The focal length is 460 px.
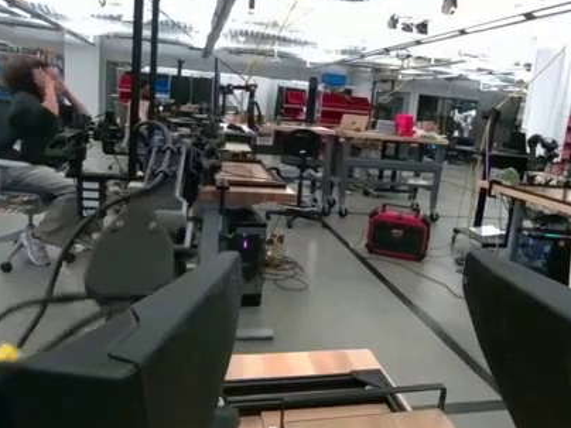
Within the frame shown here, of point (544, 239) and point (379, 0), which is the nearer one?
point (544, 239)

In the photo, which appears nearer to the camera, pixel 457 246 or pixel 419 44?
pixel 457 246

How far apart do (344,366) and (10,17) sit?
6304mm

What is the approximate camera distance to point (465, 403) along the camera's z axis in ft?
7.13

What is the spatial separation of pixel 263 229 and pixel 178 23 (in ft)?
11.36

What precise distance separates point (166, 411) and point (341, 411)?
2.587 ft

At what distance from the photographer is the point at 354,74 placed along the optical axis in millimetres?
5633

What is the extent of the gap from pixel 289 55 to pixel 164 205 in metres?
5.45

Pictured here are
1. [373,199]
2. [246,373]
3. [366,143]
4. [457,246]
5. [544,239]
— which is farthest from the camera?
[373,199]

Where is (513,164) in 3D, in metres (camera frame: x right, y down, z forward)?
(1.823, -0.395, 3.549)

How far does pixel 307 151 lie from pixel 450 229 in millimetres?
1764

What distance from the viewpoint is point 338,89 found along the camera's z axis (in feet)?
18.38

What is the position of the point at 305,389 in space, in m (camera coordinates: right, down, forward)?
(0.038, 0.313, 0.832)

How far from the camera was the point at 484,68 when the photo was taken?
542.6 cm

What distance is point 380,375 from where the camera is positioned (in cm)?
87.0

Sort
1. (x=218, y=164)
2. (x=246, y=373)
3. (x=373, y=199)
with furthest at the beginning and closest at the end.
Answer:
(x=373, y=199) > (x=218, y=164) > (x=246, y=373)

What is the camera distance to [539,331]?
76 mm

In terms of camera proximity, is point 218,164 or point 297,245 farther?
point 297,245

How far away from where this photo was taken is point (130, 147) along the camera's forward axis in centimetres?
230.4

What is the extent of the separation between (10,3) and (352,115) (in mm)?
4187

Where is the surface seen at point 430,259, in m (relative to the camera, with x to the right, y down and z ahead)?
(1.351, 0.417, 4.223)

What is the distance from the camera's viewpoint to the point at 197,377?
7.9cm

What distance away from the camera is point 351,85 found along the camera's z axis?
5.67 m
